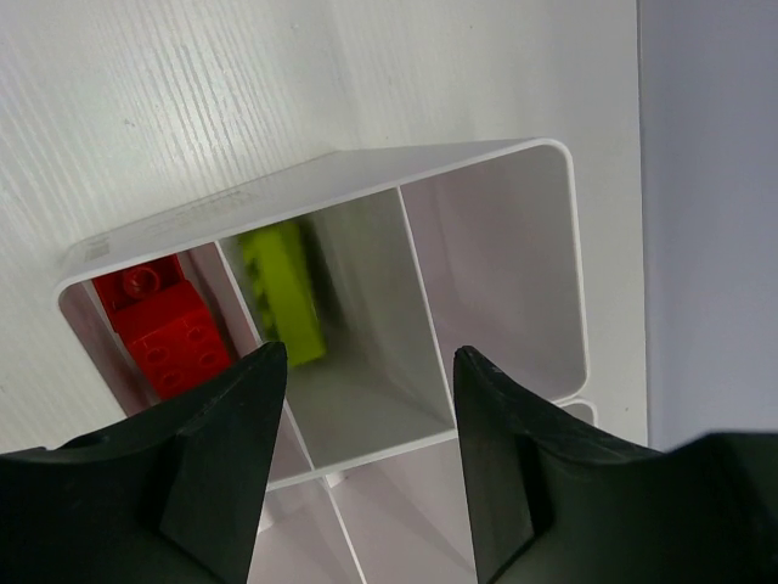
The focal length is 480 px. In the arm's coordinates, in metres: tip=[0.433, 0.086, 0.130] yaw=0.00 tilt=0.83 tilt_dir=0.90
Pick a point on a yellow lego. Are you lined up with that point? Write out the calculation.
Yellow lego: pixel (274, 256)
Where the gripper would land if it went straight down: (278, 302)
Offset right in the image ~ -0.001 m
Offset up in the image ~ 0.021 m
Image right, in the arm's axes = (cos(yaw), sin(yaw)) = (cos(0.00), sin(0.00)) = (1.000, 0.000)
Image up, in the arm's axes = (-sin(yaw), cos(yaw)) = (0.000, 1.000)
Move = offset right * image right + offset up * image up = -0.001 * (1.000, 0.000) + 0.021 * (0.000, 1.000) = (-0.001, 0.021) m
Goal = tip + move = (0.433, 0.086) + (-0.001, 0.021) = (0.432, 0.107) m
Length of the move = sqrt((-0.001)**2 + 0.021**2) = 0.021 m
Lined up (within 0.02 m)? 0.021 >= 0.02, so no
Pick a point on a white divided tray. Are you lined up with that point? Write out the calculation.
White divided tray: pixel (446, 243)
Where the gripper would land if it went straight down: (278, 302)
Offset right in the image ~ 0.064 m
Offset up in the image ~ 0.025 m
Image right, in the arm's axes = (cos(yaw), sin(yaw)) = (cos(0.00), sin(0.00)) = (1.000, 0.000)
Image up, in the arm's axes = (-sin(yaw), cos(yaw)) = (0.000, 1.000)
Move = offset right * image right + offset up * image up = 0.064 * (1.000, 0.000) + 0.025 * (0.000, 1.000) = (0.064, 0.025) m
Goal = tip + move = (0.433, 0.086) + (0.064, 0.025) = (0.497, 0.111) m
Length of the move = sqrt(0.064**2 + 0.025**2) = 0.069 m
Lined up (within 0.02 m)? 0.069 >= 0.02, so no
